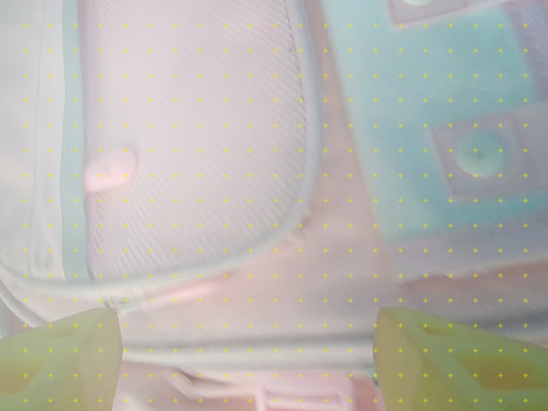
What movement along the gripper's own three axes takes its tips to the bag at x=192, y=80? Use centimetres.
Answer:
The fingertips need to go 2.0cm left, 2.6cm up and 9.7cm forward.
